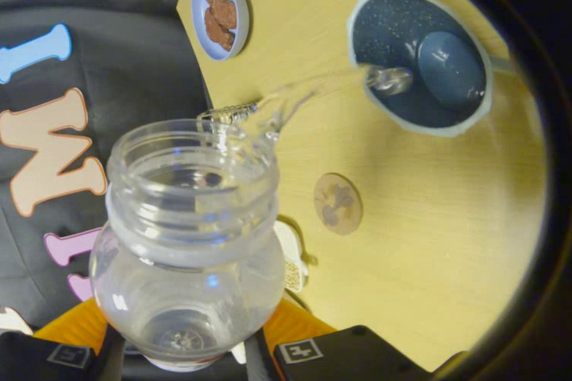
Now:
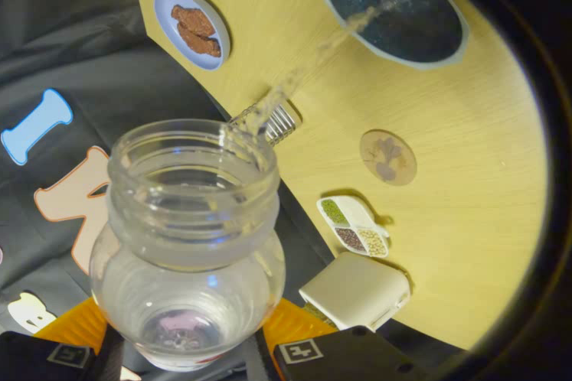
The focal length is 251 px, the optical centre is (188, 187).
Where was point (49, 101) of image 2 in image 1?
[55, 34]
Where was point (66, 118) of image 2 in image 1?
[62, 54]
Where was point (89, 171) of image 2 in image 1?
[61, 110]
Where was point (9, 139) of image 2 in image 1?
[2, 57]
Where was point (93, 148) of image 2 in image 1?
[74, 90]
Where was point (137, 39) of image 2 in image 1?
[164, 8]
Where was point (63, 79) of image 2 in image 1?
[78, 19]
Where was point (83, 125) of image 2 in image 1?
[74, 65]
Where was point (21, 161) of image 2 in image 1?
[3, 79]
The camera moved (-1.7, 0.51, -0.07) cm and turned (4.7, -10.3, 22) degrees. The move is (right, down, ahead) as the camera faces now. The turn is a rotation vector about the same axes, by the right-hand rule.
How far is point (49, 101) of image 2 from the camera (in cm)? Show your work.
Match in image 1: (55, 34)
Lens distortion: too large to triangulate
Depth by eye ≈ 69.1 cm
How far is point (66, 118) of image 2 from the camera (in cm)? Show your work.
Match in image 1: (62, 54)
Lens distortion: too large to triangulate
Depth by eye ≈ 69.2 cm
